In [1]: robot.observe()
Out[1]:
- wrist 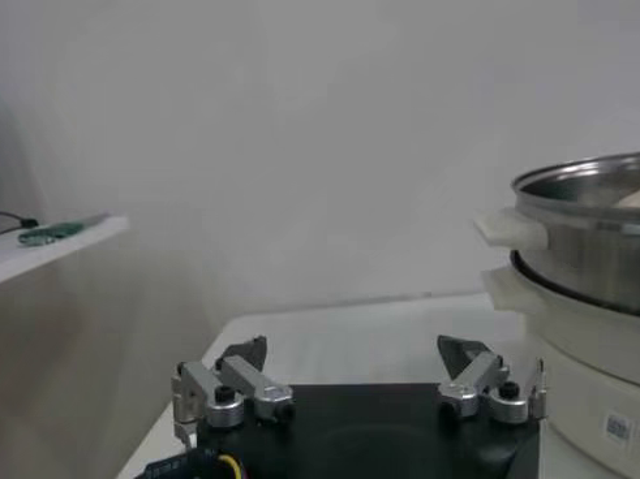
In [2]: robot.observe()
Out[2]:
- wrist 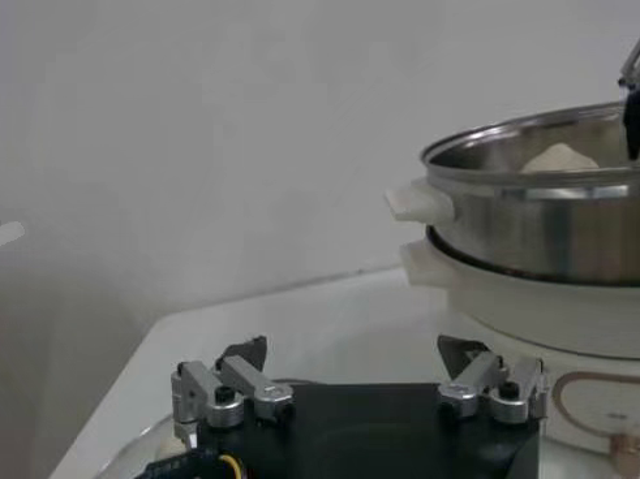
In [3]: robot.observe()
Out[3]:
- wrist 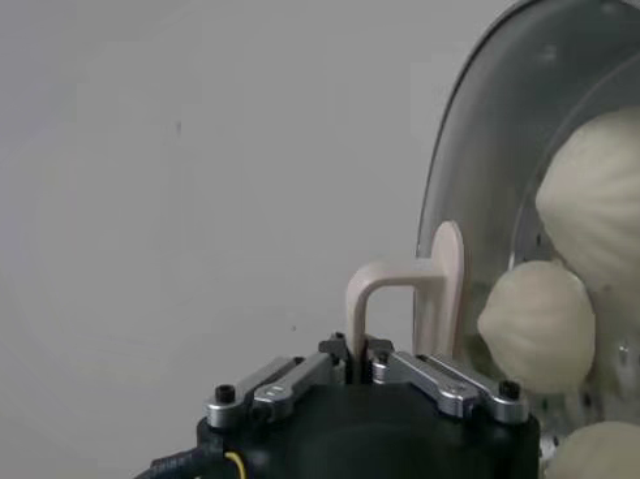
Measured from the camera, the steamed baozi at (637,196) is 158 mm away.
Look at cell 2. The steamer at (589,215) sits 242 mm from the camera.
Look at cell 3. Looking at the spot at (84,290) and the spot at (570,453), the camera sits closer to the spot at (570,453).
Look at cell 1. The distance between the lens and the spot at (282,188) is 708 mm.
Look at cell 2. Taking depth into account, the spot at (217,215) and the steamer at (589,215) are 545 mm apart.
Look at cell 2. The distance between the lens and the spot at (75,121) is 643 mm.
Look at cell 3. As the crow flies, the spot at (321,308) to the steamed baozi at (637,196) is 378 mm.
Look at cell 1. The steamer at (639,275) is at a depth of 268 mm.
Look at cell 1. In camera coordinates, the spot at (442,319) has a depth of 627 mm.
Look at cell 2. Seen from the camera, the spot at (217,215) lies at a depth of 683 mm.
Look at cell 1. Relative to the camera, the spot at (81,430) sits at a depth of 894 mm.
